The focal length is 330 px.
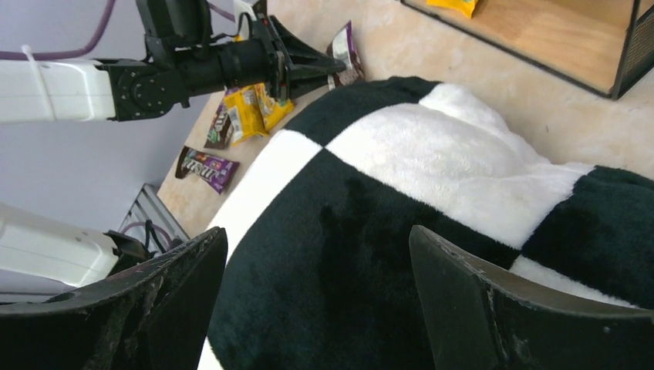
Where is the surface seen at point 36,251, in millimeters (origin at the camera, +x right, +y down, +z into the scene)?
(-308, 68, 349)

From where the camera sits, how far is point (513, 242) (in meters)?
0.153

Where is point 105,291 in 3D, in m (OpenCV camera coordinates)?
(-0.051, 0.024, 0.076)

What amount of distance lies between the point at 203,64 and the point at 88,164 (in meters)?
0.409

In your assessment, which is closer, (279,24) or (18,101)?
(18,101)

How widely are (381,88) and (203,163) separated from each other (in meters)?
0.372

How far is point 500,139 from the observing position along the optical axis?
0.799 feet

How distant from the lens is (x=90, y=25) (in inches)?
21.82

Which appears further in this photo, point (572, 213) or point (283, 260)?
point (283, 260)

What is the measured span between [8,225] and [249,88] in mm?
376

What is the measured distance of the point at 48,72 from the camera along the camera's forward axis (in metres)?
0.306

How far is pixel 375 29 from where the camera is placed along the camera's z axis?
1.549ft

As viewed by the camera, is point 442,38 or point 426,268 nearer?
point 426,268

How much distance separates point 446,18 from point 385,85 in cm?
14.7

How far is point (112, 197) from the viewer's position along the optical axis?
69.5 centimetres

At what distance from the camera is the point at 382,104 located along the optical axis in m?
0.277

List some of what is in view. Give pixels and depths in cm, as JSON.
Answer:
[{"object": "black-and-white checkered plush cushion", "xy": [431, 176], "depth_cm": 19.7}]

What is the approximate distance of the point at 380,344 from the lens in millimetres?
155
